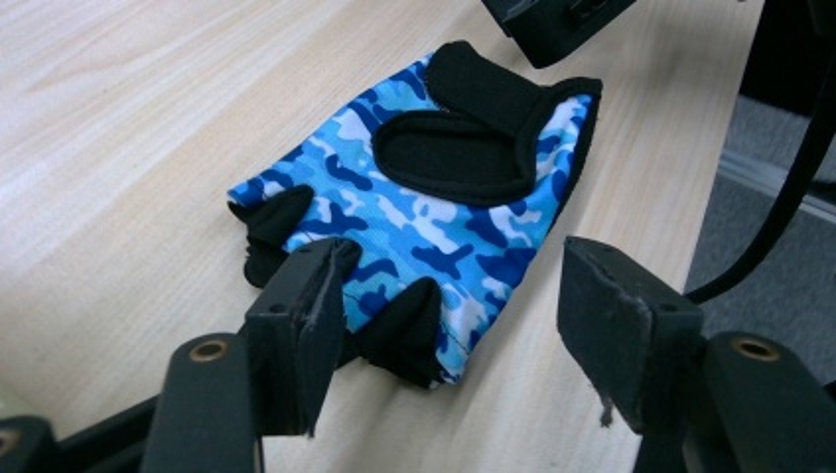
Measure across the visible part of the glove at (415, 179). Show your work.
Real span ~ 8.1 cm
Opposite edges: (324, 122), (535, 254)
Span in the image = sqrt((535 - 324)**2 + (254 - 122)**2) = 249 px
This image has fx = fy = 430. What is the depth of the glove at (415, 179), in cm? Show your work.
Depth = focal length * real span / span in the image = 430 * 8.1 / 249 = 14.0 cm
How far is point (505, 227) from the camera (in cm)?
12.5
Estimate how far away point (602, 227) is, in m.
0.163
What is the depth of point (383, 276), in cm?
11.5
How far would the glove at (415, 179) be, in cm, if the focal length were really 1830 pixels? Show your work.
Depth = focal length * real span / span in the image = 1830 * 8.1 / 249 = 59.5 cm
